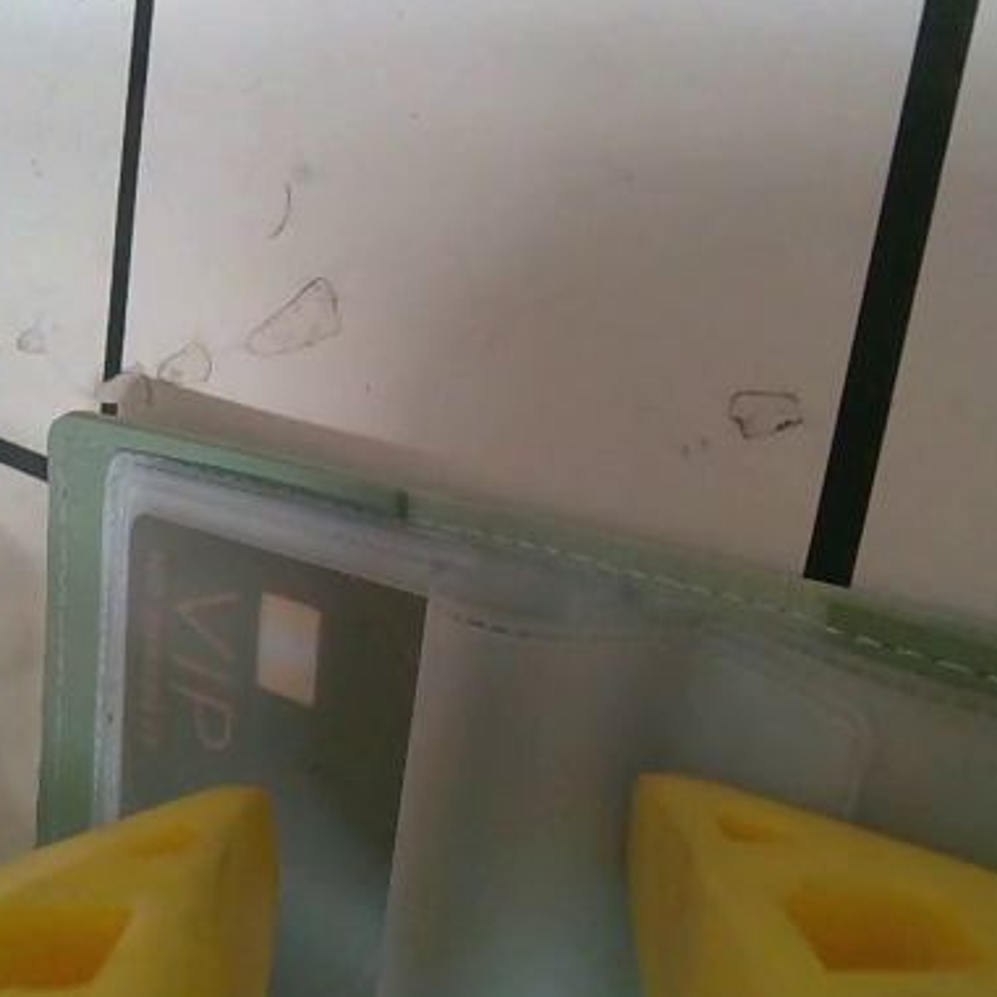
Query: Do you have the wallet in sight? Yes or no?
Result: Yes.
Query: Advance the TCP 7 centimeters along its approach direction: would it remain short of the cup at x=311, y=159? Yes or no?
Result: Not in view.
